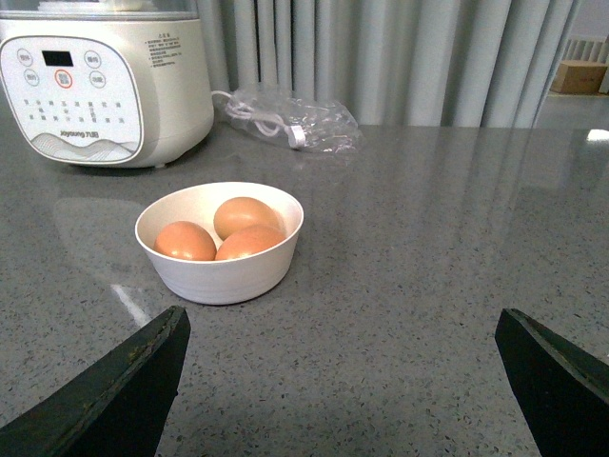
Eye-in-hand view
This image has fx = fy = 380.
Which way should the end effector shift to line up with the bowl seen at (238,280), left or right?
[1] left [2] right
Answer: 1
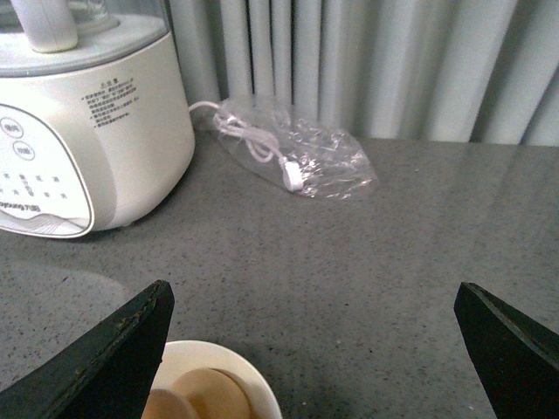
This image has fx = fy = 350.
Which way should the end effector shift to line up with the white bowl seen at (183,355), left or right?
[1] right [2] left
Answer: 2
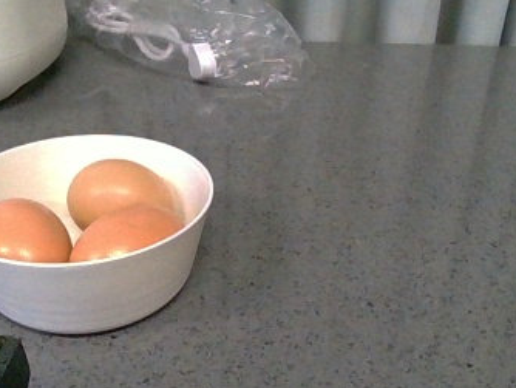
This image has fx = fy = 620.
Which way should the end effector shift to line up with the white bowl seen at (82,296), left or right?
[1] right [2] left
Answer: 2
